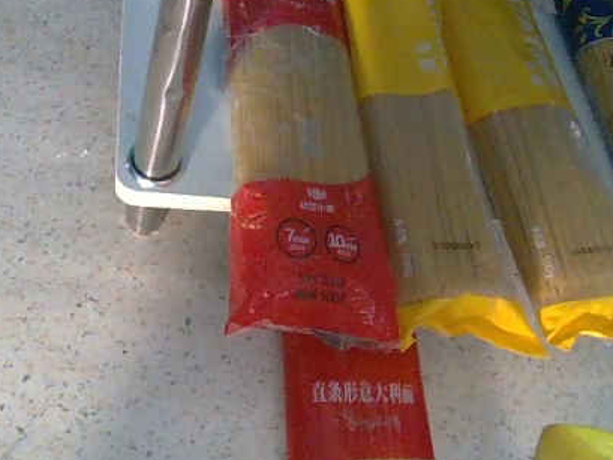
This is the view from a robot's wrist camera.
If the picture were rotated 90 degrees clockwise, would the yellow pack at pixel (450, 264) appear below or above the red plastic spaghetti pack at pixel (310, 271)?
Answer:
Below.
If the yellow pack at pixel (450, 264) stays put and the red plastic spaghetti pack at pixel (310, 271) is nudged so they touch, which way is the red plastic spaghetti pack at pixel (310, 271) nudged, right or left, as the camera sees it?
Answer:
Right.
